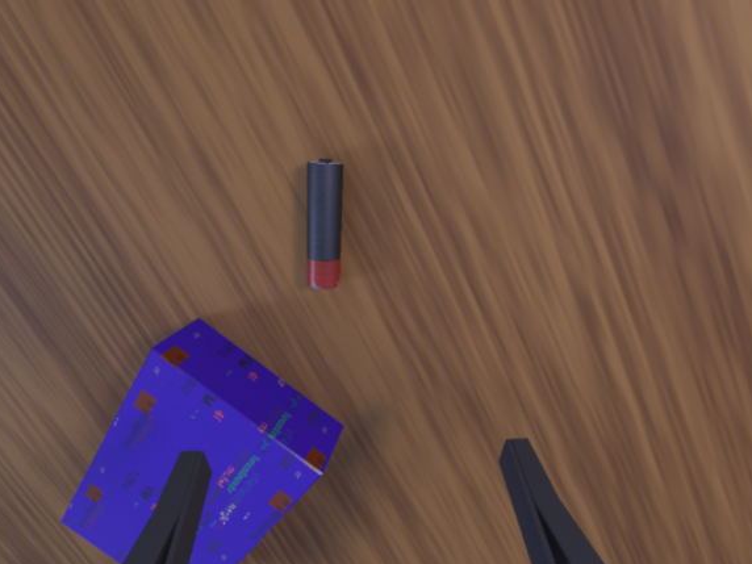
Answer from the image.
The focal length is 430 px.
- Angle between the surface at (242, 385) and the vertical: 0 degrees
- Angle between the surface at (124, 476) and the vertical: 90 degrees
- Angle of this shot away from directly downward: 20 degrees
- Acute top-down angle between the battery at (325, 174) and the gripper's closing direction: 86 degrees
